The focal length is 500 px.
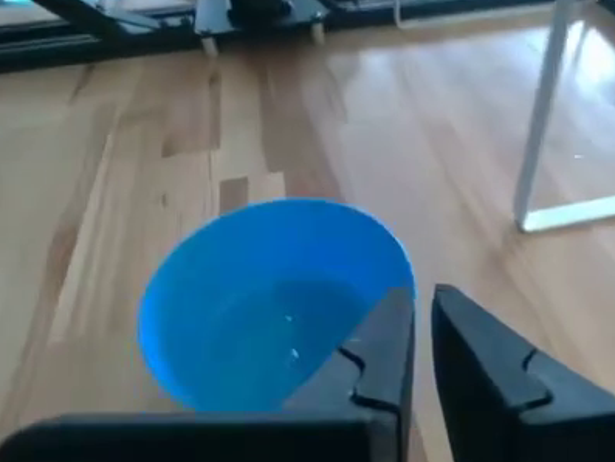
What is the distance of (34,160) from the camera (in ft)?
1.353

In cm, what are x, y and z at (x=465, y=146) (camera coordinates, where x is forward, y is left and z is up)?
(36.1, -11.6, 6.2)

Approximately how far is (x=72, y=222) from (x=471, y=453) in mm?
332

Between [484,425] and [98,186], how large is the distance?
0.359m

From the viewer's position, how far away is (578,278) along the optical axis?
0.264 meters

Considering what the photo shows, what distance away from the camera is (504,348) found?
0.074 metres

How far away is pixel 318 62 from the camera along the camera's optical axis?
480mm

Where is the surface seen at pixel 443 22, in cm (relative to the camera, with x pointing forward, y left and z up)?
(51.8, -14.3, 21.9)

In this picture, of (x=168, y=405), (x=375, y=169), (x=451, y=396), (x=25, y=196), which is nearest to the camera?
(x=451, y=396)

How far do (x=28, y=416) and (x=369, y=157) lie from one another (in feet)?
0.810

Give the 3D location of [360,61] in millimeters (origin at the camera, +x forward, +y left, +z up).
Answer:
(474, -50, 159)

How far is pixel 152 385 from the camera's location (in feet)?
0.848

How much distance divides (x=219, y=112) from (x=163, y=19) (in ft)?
0.544

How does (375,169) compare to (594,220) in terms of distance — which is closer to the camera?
(594,220)

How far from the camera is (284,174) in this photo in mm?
365

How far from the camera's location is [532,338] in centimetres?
24.3

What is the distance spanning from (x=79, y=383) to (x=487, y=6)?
511 millimetres

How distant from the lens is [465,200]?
1.054ft

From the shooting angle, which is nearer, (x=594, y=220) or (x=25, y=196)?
(x=594, y=220)

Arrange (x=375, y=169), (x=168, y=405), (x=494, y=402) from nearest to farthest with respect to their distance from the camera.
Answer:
(x=494, y=402), (x=168, y=405), (x=375, y=169)

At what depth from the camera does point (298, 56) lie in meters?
0.495

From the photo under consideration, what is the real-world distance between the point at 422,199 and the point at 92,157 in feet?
0.821

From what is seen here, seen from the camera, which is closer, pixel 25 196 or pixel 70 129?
pixel 25 196
